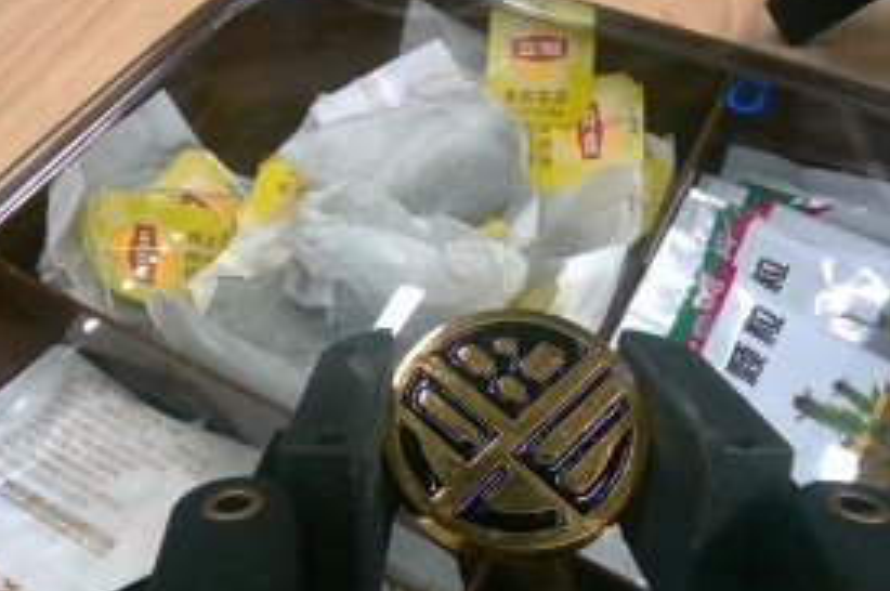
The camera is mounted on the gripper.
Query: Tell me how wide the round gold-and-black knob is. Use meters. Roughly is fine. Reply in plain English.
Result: About 0.03 m across.
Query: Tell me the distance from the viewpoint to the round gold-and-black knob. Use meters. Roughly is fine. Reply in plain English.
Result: Maybe 0.08 m.
